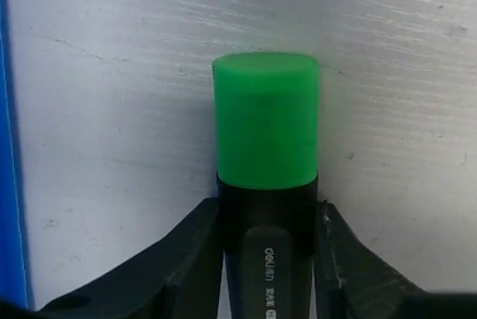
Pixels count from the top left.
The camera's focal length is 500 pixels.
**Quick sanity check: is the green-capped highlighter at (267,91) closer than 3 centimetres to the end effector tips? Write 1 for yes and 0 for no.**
0

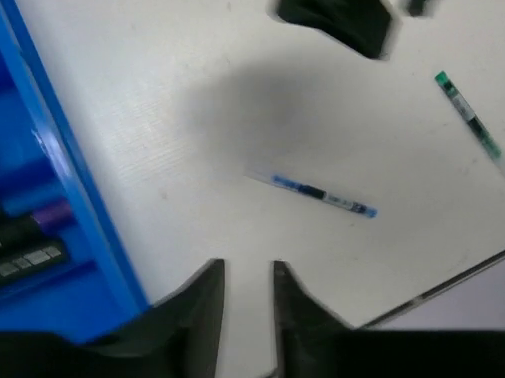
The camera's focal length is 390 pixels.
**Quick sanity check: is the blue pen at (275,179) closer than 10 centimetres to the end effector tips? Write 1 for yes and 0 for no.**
0

